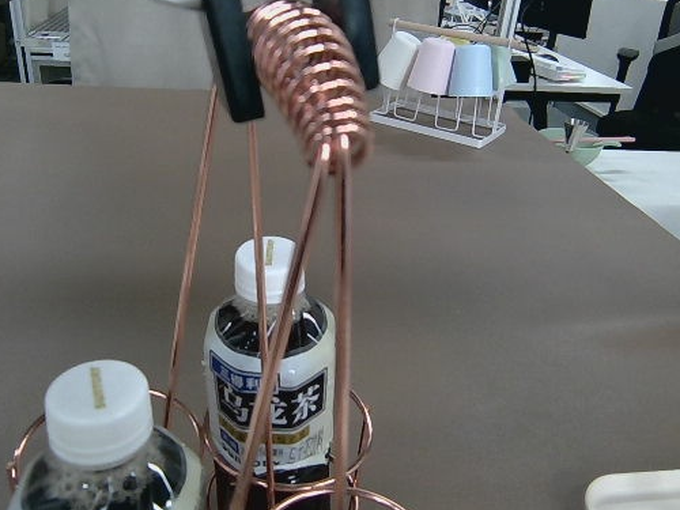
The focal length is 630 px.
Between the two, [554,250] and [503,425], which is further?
[554,250]

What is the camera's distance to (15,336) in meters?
0.540

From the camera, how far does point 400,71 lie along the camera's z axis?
1114 mm

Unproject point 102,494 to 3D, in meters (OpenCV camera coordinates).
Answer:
(-0.072, 0.073, 0.189)

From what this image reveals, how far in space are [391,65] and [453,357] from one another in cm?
69.4

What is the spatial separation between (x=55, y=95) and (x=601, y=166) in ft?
3.709

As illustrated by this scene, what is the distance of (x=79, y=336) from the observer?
54.8 cm

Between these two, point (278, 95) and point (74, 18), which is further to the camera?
point (74, 18)

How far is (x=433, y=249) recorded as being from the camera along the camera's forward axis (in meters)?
0.754

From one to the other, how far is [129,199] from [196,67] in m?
1.136

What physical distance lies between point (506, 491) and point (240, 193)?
0.536 metres

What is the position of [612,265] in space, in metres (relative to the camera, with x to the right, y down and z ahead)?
(0.319, 0.013, 0.753)

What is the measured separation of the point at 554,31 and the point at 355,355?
1.819 metres

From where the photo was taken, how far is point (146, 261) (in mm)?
671

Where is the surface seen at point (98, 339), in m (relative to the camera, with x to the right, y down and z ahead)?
(-0.213, 0.075, 0.547)

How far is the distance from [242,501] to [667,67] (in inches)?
129.47

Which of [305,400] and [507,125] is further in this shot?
[507,125]

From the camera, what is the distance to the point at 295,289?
0.537ft

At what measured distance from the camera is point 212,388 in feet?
0.942

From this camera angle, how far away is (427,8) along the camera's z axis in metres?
1.845

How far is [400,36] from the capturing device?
43.59 inches

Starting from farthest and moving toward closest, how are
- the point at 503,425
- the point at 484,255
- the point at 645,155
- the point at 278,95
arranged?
1. the point at 645,155
2. the point at 484,255
3. the point at 503,425
4. the point at 278,95

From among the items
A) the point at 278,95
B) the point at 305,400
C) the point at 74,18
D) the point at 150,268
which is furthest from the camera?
the point at 74,18
